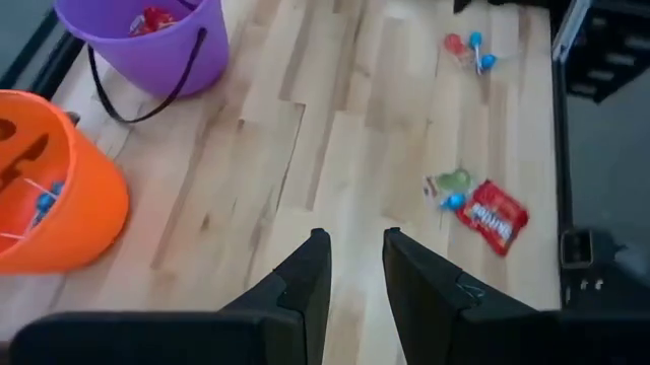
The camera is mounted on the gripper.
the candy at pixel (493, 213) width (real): 3 inches
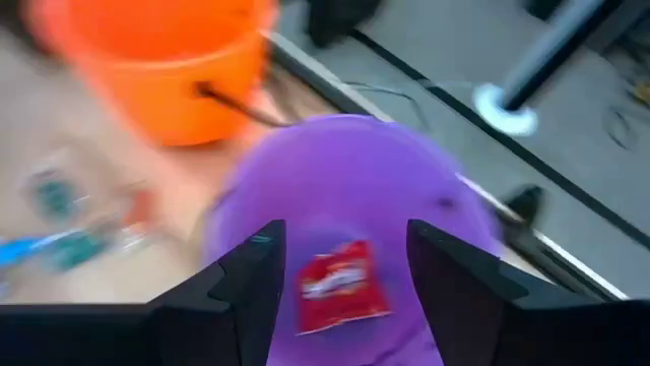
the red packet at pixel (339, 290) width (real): 3 inches
